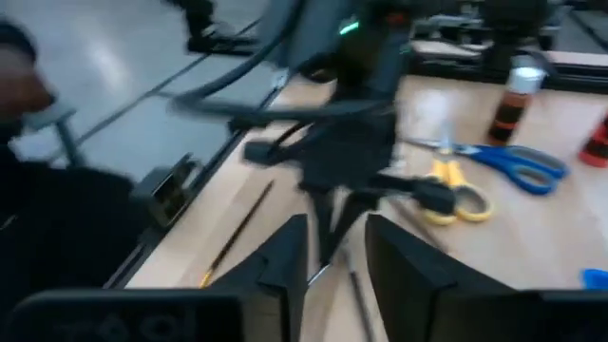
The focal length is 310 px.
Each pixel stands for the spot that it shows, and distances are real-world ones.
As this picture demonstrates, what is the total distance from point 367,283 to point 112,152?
6.429ft

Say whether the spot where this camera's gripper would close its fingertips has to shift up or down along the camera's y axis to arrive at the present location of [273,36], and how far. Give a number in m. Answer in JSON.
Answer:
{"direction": "up", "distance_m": 0.104}

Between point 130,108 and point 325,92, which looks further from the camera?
point 130,108

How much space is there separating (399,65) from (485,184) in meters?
0.213

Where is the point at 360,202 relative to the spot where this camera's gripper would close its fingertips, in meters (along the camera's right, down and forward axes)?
(0.037, 0.008, 0.159)

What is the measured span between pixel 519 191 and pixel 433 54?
1.176ft

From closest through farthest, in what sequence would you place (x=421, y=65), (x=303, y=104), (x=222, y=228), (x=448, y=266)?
(x=448, y=266), (x=222, y=228), (x=303, y=104), (x=421, y=65)

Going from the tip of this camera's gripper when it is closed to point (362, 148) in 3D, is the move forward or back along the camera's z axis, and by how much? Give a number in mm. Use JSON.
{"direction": "forward", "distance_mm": 102}

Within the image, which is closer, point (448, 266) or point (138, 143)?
point (448, 266)

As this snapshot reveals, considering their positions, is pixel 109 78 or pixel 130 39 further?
pixel 130 39

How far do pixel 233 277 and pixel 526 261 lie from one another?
316mm

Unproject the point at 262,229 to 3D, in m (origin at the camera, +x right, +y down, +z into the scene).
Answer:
(-0.045, 0.059, 0.322)

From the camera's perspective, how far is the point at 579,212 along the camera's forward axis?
0.321 meters

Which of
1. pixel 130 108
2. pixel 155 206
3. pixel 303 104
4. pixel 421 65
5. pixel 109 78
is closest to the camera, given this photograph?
pixel 155 206

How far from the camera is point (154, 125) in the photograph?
2029mm

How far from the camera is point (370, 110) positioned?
8.37 inches

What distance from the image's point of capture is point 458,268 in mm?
66

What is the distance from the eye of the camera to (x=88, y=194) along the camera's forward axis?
0.476 meters

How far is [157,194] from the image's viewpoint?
295mm

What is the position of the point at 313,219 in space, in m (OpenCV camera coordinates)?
(0.008, 0.050, 0.327)

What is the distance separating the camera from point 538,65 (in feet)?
1.671

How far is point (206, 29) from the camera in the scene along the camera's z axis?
0.668m

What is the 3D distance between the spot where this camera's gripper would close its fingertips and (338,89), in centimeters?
13.6

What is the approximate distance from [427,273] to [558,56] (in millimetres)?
749

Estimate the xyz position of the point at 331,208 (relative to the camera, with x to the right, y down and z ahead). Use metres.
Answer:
(0.023, 0.033, 0.283)

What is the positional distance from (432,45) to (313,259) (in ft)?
1.875

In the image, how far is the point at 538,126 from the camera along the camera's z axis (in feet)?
1.443
